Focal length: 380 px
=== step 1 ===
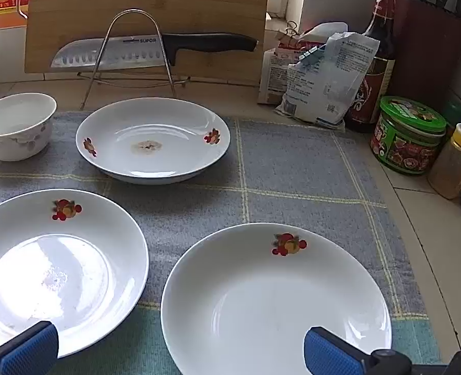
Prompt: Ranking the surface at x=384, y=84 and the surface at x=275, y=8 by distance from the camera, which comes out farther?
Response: The surface at x=275, y=8.

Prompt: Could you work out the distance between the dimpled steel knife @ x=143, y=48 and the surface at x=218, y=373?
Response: 16.9 inches.

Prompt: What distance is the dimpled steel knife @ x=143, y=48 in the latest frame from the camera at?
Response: 19.7 inches.

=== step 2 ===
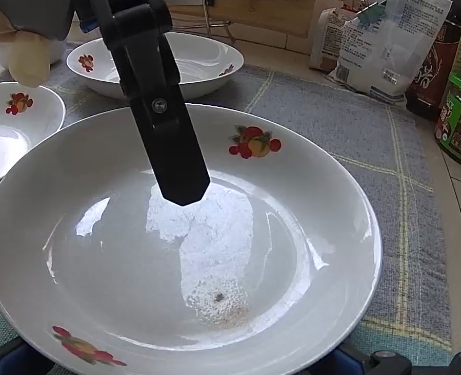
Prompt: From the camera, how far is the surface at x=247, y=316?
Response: 5.6 inches.

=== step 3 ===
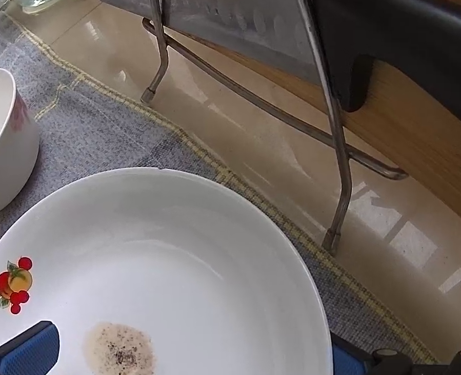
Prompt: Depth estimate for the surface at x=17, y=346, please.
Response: 3.5 inches.

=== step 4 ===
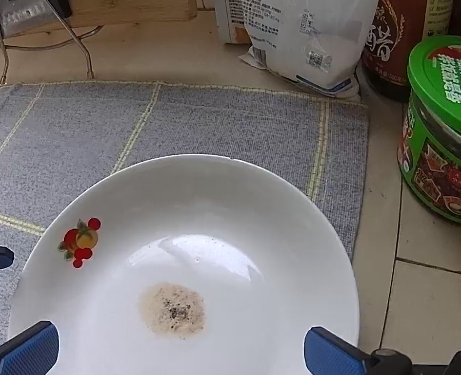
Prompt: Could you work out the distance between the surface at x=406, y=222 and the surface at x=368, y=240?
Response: 1.2 inches.

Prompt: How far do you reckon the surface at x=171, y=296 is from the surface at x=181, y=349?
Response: 1.1 inches.

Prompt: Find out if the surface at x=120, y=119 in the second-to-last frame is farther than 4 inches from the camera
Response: Yes.

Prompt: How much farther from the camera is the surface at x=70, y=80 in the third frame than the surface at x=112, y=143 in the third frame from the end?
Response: 2.5 inches.

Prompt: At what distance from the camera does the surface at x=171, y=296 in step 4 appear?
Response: 7.4 inches.

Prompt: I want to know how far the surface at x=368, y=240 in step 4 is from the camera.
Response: 8.7 inches.

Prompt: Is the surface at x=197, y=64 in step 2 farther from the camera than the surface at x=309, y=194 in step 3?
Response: Yes.

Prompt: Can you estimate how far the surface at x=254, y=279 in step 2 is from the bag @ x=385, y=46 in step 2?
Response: 14.5 inches.

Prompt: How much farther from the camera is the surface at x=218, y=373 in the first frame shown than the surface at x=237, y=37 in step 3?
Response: 4.2 inches.

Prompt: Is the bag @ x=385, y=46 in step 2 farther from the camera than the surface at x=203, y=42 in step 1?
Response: No.

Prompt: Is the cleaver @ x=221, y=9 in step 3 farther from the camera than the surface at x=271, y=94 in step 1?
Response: No.

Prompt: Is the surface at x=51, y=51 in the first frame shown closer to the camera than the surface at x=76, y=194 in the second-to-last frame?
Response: No.

